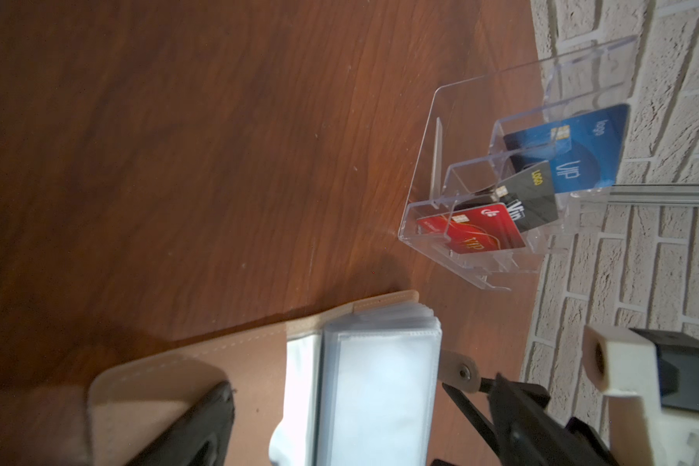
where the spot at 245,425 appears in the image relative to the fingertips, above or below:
Below
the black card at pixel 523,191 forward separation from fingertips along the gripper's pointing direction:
86mm
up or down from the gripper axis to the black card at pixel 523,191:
Up
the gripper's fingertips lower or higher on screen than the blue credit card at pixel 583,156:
Lower
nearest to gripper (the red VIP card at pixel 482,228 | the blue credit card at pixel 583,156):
The red VIP card
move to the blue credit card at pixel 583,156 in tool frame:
Right 128mm / up 60mm / forward 94mm
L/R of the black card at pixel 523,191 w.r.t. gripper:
Right
